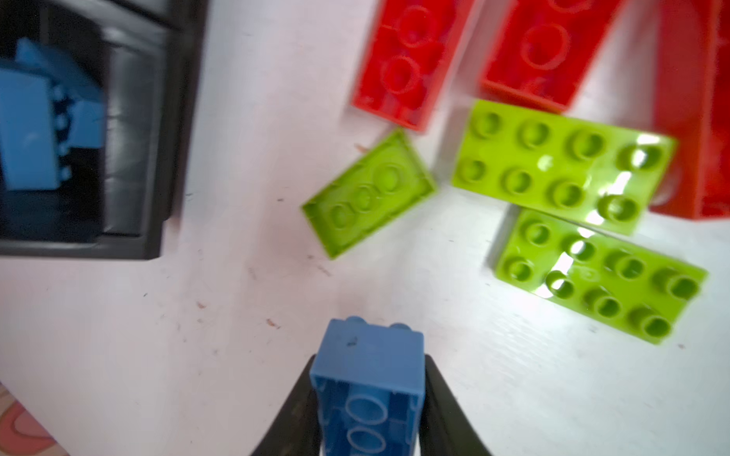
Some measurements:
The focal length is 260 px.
[request] Tell me the distance from the viewpoint to the spot at pixel (509,79). I need it in centimeters.
[reply] 9.5 cm
[request] What's the straight distance from the spot at pixel (373,170) over to the spot at pixel (348,125) in centimeters?
[reply] 2.8 cm
[request] Is the camera more than 9.6 cm away from the spot at pixel (373,170)?
[reply] yes
[request] I'd like to know the distance between the spot at pixel (509,79) and the spot at pixel (554,166). I need it in centimeters.
[reply] 3.4 cm
[request] Please tell me whether the spot at pixel (265,423) or the spot at pixel (348,125) is farther from the camera.
[reply] the spot at pixel (265,423)
[request] Depth to the spot at pixel (326,409), please. I need it in centimeters.
[reply] 7.6 cm
